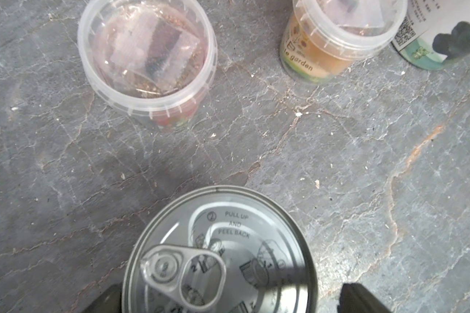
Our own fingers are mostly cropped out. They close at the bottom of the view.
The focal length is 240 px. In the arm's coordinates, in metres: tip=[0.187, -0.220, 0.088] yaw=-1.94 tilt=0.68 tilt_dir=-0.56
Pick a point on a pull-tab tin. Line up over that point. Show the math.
Pull-tab tin: at (218, 282)
Spot straight below the gripper: (231, 299)
Error right in the image ≈ -0.006 m
Error up in the image ≈ 0.007 m
Image right, in the arm's axes = (cos(yaw), sin(yaw)) = (cos(-1.94), sin(-1.94)) = (-0.361, -0.933)
Image up, in the arm's axes = (-sin(yaw), cos(yaw)) = (0.933, -0.361)
Move = error right × image right + error up × image up = -0.006 × (-0.361, -0.933) + 0.007 × (0.933, -0.361) = (0.009, 0.003) m
Target = tip + move = (0.187, -0.220) + (0.009, 0.003) = (0.196, -0.217) m
Length of the move = √(0.009² + 0.003²) = 0.009 m
Lined up before moving (within 0.02 m)? 0.009 < 0.02, so yes
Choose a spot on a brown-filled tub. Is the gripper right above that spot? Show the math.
Brown-filled tub: at (343, 15)
Spot straight below the gripper: (231, 299)
Error right in the image ≈ 0.072 m
Error up in the image ≈ 0.141 m
Image right, in the arm's axes = (cos(yaw), sin(yaw)) = (cos(-1.94), sin(-1.94)) = (-0.361, -0.933)
Image up, in the arm's axes = (-sin(yaw), cos(yaw)) = (0.933, -0.361)
Move = error right × image right + error up × image up = 0.072 × (-0.361, -0.933) + 0.141 × (0.933, -0.361) = (0.106, -0.118) m
Target = tip + move = (0.187, -0.220) + (0.106, -0.118) = (0.293, -0.338) m
Length of the move = √(0.106² + (-0.118)²) = 0.159 m
Lined up (within 0.02 m)? 0.159 ≥ 0.02, so no
